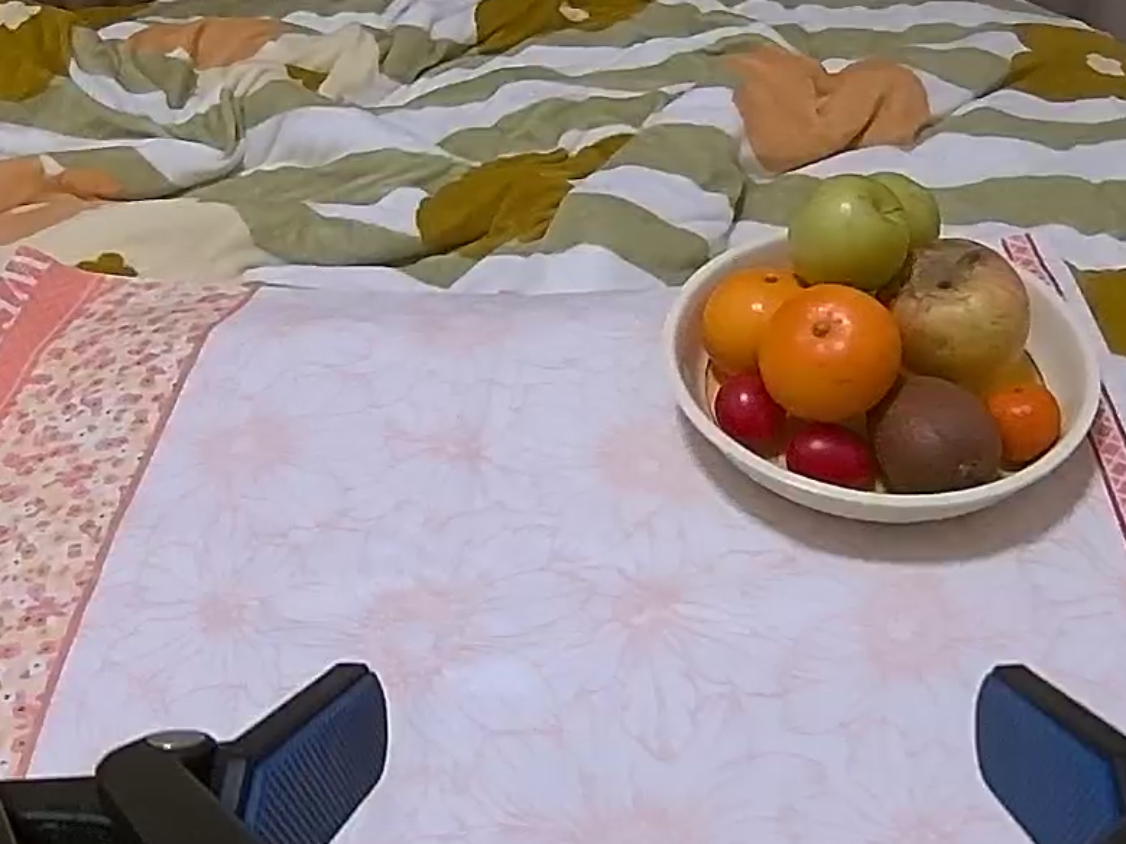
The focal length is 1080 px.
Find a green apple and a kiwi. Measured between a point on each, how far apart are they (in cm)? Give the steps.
Green apple: pixel (847, 237), depth ≈ 46.4 cm
Kiwi: pixel (935, 440), depth ≈ 43.0 cm
Offset across the image ≈ 9.3 cm
Depth offset = 46.4 - 43.0 = 3.4 cm
Straight-line distance = √(offset across the image² + depth offset²) = √(9.3² + 3.4²) = 9.9 cm
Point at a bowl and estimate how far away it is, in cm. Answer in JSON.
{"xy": [1057, 341], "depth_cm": 50.4}
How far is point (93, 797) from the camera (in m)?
0.084
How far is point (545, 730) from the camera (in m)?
0.382
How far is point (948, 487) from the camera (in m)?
0.431
